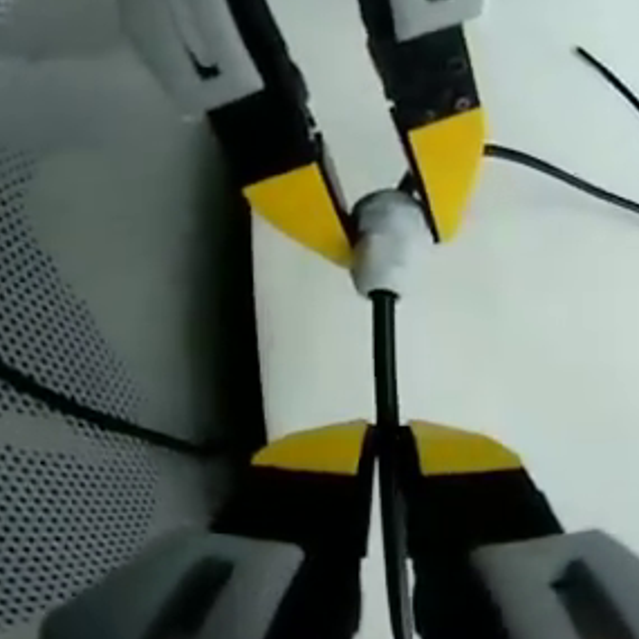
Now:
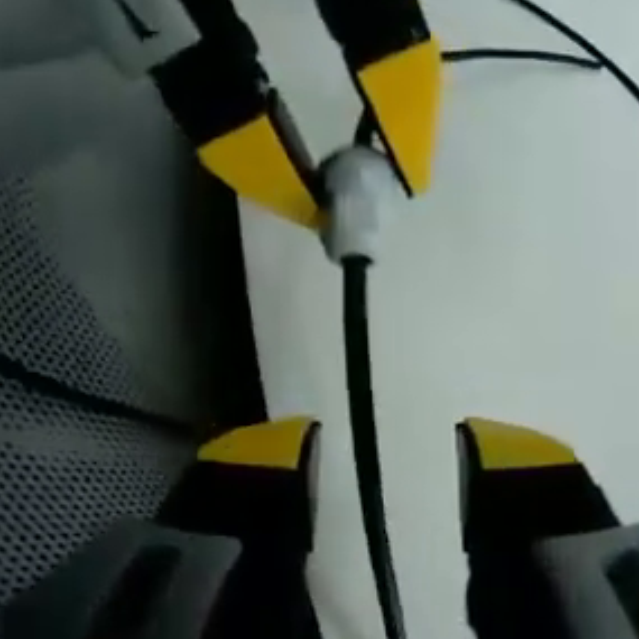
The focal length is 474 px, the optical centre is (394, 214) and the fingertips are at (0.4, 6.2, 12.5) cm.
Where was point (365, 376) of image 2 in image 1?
[392, 403]
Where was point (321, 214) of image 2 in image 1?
[353, 251]
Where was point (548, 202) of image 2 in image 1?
[568, 254]
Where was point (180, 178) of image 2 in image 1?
[203, 194]
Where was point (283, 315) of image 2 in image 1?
[293, 336]
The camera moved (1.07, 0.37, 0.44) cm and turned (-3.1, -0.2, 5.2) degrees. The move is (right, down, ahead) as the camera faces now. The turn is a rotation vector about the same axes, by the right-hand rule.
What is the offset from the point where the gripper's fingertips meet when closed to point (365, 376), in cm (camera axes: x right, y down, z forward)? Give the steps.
In image 1: (392, 403)
Lens distortion: small
With the camera's turn undone = (392, 403) rotated by (3.1, 0.2, -5.2) degrees = (409, 373)
Disparity in x = 409 - 365 = 44 px
Pixels from centre = 409 - 394 = 15 px
Depth = (focal length · move right - pixels from centre · move ahead) / disparity = (474 · 1.07 - 15 · 0.44) / 44 = (507.18 - 6.6) / 44 = 500.58 / 44 = 11.4 cm
Right of the camera ≈ -0.7 cm
Down from the camera ≈ 4.1 cm
Offset = (right, down, depth) - fingertips = (-0.7, 4.1, 11.4) - (0.4, 6.2, 12.5) = (-1.1, -2.1, -1.1) cm
Between the fingers? no
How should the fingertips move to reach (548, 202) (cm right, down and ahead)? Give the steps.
In image 1: (568, 254)
Lens distortion: too large to triangulate
Depth by eye ≈ 26.3 cm
Right of the camera ≈ 8.8 cm
Down from the camera ≈ -0.7 cm
Offset = (right, down, depth) - fingertips = (8.8, -0.7, 26.3) - (0.4, 6.2, 12.5) = (8.4, -6.9, 13.8) cm
Between the fingers? no
